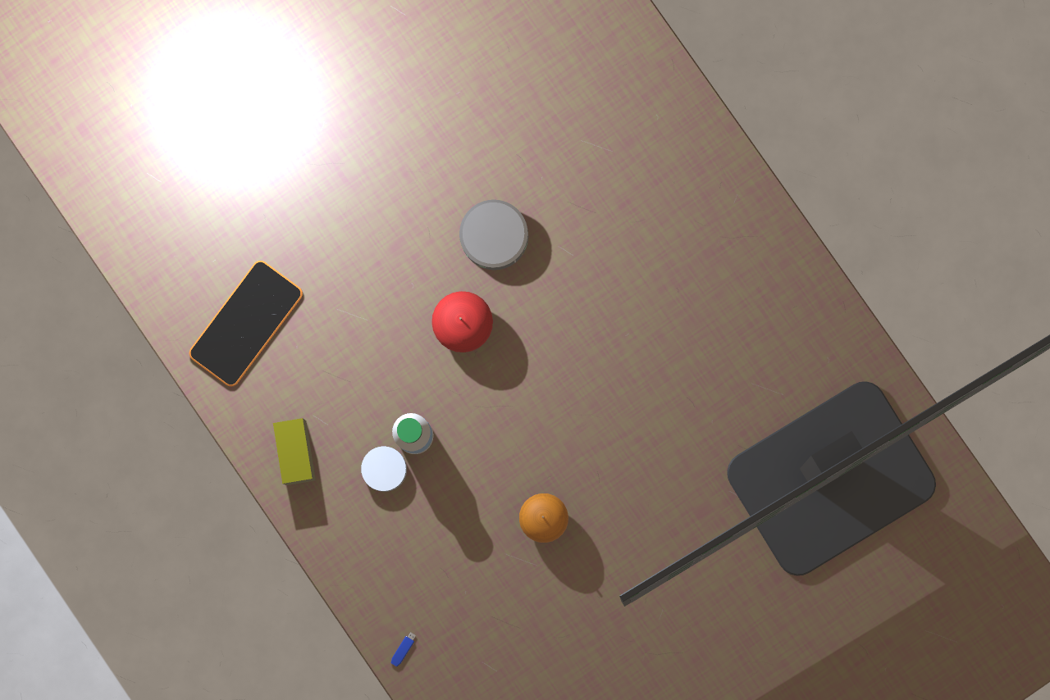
I need to know if the phone at <245, 323> is closer than 8 m to the camera. True or false? Answer: true
How far is the can at <494, 234> from me, looking through this camera? Use metres. Answer: 4.05 m
Say how far the monitor at <843, 497> is from the cap at <384, 469>. Use metres. Answer: 0.57 m
Need depth of the cap at <384, 469> from the camera. Use metres. Answer: 4.05 m
Based on this photo, what's the distance between the spot at pixel <943, 679> and the phone at <245, 323>? Use metres. Answer: 0.97 m
